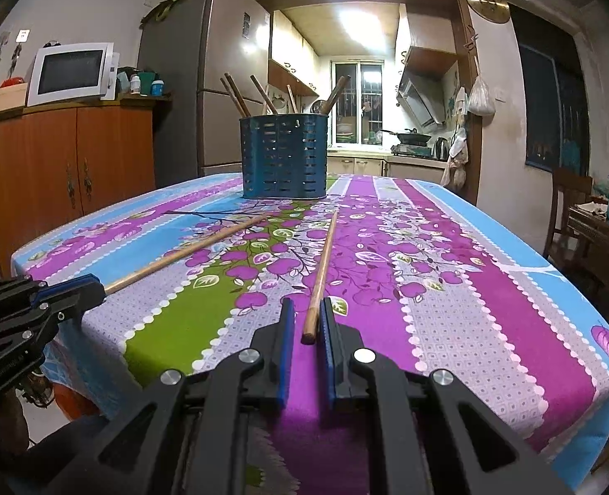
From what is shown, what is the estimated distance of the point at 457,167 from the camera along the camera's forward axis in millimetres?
1323

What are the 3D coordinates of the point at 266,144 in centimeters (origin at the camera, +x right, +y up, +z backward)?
(-6.2, 16.6, -38.4)

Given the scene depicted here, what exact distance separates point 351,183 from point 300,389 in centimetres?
57.0

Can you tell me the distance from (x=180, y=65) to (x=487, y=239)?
1.344 metres

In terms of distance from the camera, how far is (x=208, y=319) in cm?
13.0

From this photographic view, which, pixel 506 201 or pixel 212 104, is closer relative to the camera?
pixel 212 104

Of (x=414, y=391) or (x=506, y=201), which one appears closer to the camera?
(x=414, y=391)

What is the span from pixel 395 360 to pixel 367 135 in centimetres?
386.3

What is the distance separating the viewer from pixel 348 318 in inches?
5.20

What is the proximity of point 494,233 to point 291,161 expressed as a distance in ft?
1.048

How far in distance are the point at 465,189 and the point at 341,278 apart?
5.210 ft

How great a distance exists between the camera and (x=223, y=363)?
0.073 metres

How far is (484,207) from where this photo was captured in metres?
1.280

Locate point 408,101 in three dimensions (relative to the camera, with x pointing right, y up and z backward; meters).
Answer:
(1.184, 1.664, -2.383)

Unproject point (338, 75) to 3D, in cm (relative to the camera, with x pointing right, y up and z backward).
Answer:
(49.9, 257.7, -316.6)

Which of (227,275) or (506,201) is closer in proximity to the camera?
(227,275)

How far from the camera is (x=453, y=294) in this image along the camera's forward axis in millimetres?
148

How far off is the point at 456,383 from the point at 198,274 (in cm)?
17.3

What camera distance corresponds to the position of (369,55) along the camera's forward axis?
2815 mm

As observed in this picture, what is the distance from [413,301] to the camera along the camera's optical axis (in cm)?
14.4

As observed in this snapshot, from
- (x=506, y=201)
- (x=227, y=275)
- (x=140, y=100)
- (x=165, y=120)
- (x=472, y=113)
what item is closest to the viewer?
(x=227, y=275)

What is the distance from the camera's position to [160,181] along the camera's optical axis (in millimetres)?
1119

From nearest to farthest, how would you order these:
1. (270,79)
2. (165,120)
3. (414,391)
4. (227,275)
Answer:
(414,391)
(227,275)
(165,120)
(270,79)
